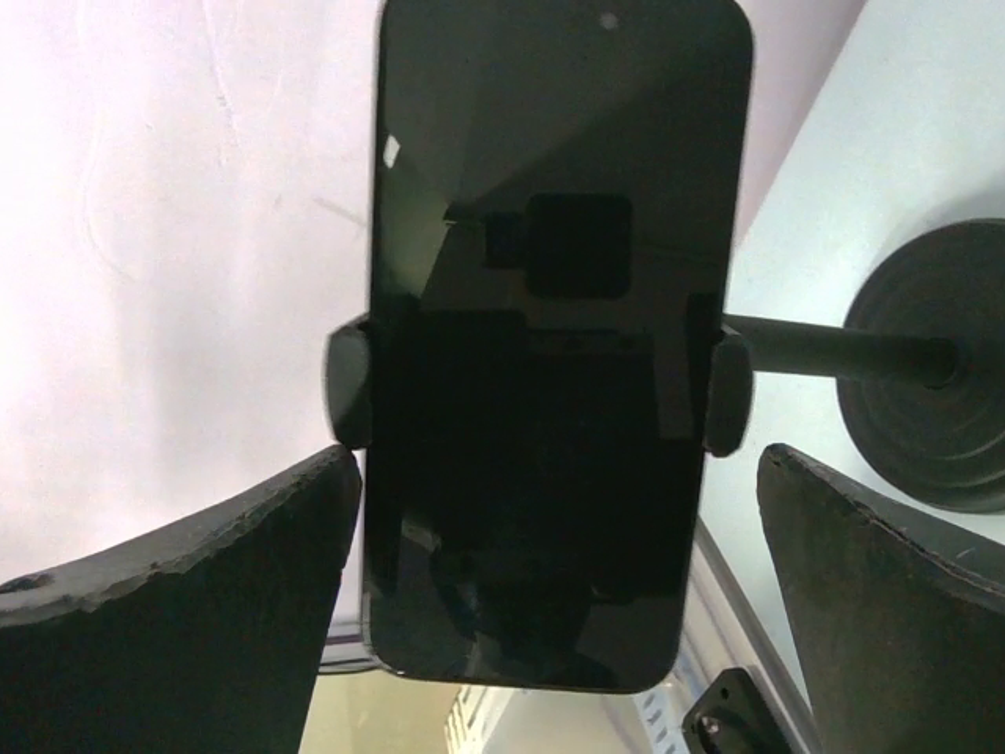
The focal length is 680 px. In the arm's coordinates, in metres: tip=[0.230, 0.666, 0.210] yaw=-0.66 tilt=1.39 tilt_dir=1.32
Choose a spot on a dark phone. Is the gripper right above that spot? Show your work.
Dark phone: at (564, 106)
Where the gripper would land: (555, 459)
Error right in the picture: about 0.038 m
Error up in the picture: about 0.061 m
Picture right, in the arm's axes = (cos(yaw), sin(yaw)) = (cos(-0.66), sin(-0.66)) = (0.790, -0.613)
Picture up, in the arm's axes = (-sin(yaw), cos(yaw)) = (0.613, 0.790)
Move = error right * picture right + error up * picture up = 0.038 * (0.790, -0.613) + 0.061 * (0.613, 0.790) = (0.067, 0.025) m
Target = tip + move = (0.230, 0.666) + (0.067, 0.025) = (0.297, 0.691) m
Distance to move = sqrt(0.067^2 + 0.025^2) = 0.072 m
Lined up (within 0.02 m)? 0.072 >= 0.02, so no
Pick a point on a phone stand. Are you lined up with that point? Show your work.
Phone stand: at (985, 354)
Where the gripper would land: (555, 459)
Error right in the picture: about -0.014 m (as if seen from straight overhead; perspective puts the point's pixel right of the landing spot)
Error up in the picture: about 0.047 m
Picture right, in the arm's axes = (cos(yaw), sin(yaw)) = (cos(-0.66), sin(-0.66)) = (0.790, -0.613)
Picture up, in the arm's axes = (-sin(yaw), cos(yaw)) = (0.613, 0.790)
Move = error right * picture right + error up * picture up = -0.014 * (0.790, -0.613) + 0.047 * (0.613, 0.790) = (0.018, 0.046) m
Target = tip + move = (0.230, 0.666) + (0.018, 0.046) = (0.248, 0.712) m
Distance to move = sqrt(0.018^2 + 0.046^2) = 0.049 m
Lined up (within 0.02 m)? 0.049 >= 0.02, so no
